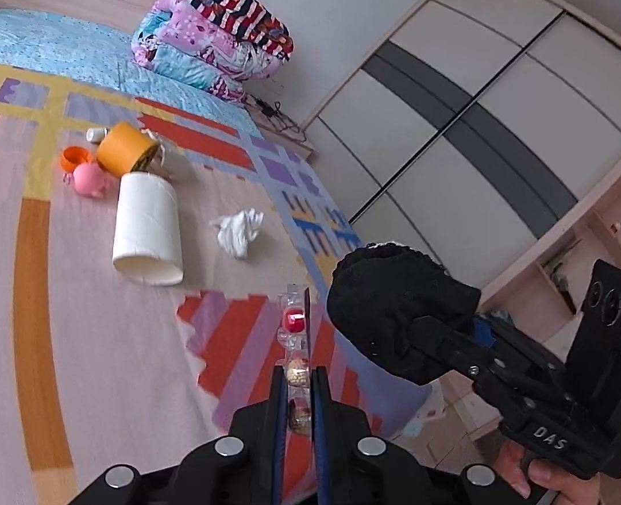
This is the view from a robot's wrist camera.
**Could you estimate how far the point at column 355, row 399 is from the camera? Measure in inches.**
It's 12.5 in away.

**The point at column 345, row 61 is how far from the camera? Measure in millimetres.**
Estimated at 2177 mm.

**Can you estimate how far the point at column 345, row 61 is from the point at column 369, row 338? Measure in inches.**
Looks like 96.0 in.

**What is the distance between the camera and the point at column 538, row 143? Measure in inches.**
Looks like 58.5 in.

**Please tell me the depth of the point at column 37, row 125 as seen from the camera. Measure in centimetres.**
It's 25.1 cm away.

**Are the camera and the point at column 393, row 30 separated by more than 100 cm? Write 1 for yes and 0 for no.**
1

